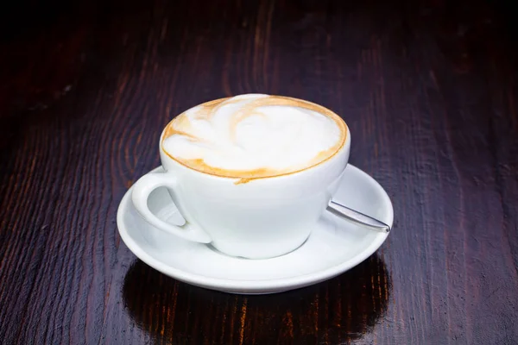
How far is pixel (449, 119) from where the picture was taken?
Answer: Around 696 millimetres.
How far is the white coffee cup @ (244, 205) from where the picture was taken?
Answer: Around 497 millimetres.
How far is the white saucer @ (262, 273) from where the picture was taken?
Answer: Around 521 millimetres.
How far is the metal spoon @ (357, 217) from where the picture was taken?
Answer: Around 535 millimetres.
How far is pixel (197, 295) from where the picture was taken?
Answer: Around 512 millimetres.
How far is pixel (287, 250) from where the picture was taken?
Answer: Around 534 millimetres.
